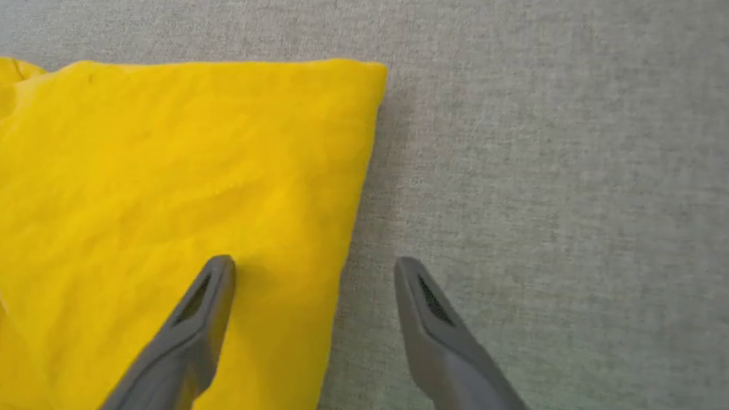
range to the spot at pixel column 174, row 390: 66 mm.
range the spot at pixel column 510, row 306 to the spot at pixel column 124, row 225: 116 mm.
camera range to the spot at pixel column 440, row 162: 136 mm.
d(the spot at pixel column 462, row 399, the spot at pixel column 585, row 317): 60 mm.
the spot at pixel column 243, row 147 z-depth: 126 mm.
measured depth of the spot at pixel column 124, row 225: 122 mm.
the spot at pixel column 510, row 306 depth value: 119 mm.
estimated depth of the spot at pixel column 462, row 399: 72 mm.
